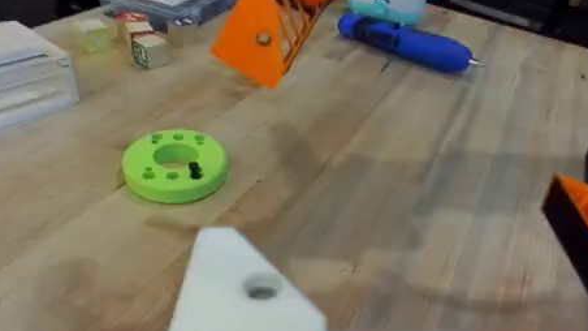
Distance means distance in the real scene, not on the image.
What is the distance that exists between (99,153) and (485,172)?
0.384 meters

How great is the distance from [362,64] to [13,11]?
2.818 m

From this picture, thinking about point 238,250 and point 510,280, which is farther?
point 510,280

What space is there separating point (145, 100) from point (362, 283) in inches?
12.58

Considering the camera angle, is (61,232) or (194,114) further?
(194,114)

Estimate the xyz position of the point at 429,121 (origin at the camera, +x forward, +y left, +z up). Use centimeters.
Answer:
(56.1, -16.4, 5.2)

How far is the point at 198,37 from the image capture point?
2.235 ft

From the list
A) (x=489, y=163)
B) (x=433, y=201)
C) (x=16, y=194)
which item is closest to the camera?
(x=16, y=194)

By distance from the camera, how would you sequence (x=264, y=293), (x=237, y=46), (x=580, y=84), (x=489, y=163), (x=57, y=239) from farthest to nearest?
(x=580, y=84) > (x=489, y=163) > (x=57, y=239) > (x=237, y=46) > (x=264, y=293)

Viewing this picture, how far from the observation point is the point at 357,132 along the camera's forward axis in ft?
1.726

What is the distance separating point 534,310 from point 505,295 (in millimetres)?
23

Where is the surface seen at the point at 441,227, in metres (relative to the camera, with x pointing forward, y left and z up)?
(0.413, -0.132, -0.055)

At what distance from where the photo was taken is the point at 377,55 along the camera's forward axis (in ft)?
2.296

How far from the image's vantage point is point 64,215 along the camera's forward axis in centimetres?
38.5

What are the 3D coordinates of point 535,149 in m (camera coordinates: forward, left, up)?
(0.533, -0.280, 0.019)

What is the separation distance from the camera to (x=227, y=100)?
55.2 centimetres

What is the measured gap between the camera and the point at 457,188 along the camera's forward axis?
0.460m

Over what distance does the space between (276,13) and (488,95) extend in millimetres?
480

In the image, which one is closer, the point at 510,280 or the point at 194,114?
the point at 510,280

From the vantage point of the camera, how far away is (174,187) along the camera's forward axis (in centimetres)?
40.1

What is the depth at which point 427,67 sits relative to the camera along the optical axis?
0.684m

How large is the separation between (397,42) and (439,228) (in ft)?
1.178

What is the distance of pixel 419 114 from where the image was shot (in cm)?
57.3
